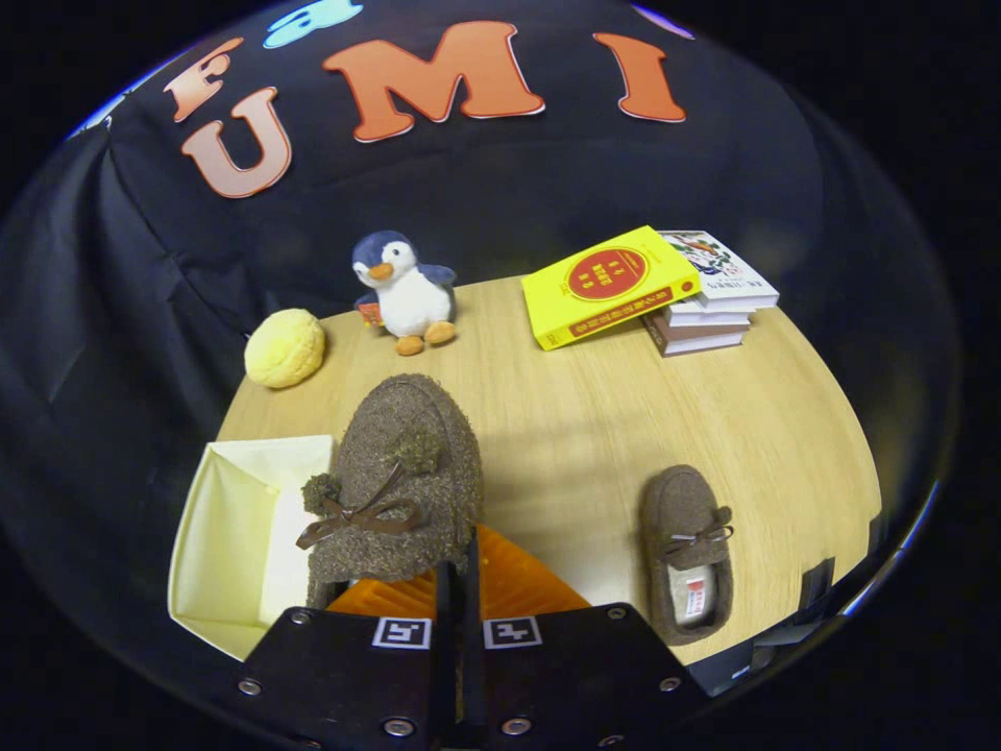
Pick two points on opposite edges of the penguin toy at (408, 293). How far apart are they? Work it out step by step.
Real size: about 13.7 cm
Edge pixels: (370, 293), (453, 293)
Apparent size = 453 - 370 = 83 px
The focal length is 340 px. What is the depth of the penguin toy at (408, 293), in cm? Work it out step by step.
Depth = focal length * real size / apparent size = 340 * 13.7 / 83 = 56.1 cm
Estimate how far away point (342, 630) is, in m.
0.058
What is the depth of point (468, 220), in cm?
63.5
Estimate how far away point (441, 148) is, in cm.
49.3
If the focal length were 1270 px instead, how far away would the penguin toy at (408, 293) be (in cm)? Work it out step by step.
Depth = focal length * real size / apparent size = 1270 * 13.7 / 83 = 209.6 cm
